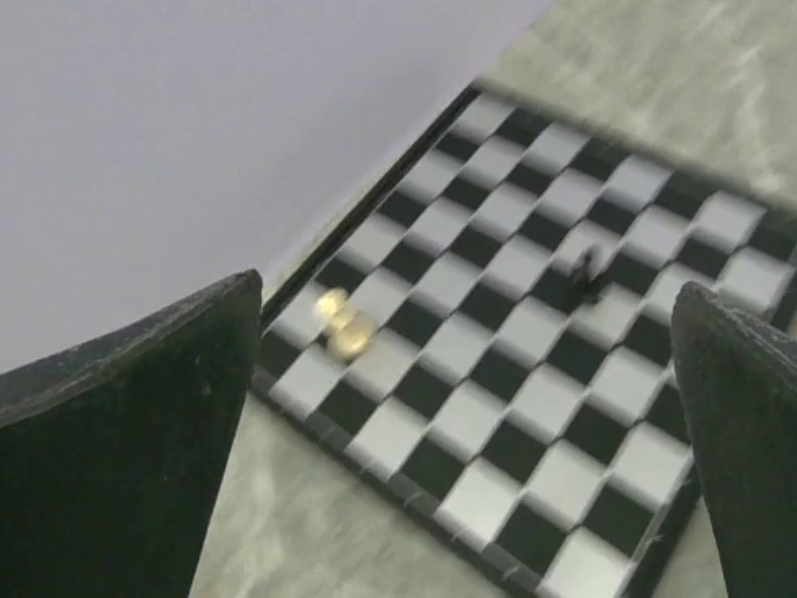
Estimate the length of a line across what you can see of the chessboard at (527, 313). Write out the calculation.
Physical span ~ 31.0 cm
Opposite edges: (420, 523), (617, 139)
Apparent span = sqrt((617 - 420)**2 + (523 - 139)**2) = 432 px
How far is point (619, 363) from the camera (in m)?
0.445
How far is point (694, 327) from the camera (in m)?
0.133
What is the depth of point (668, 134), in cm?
57.8
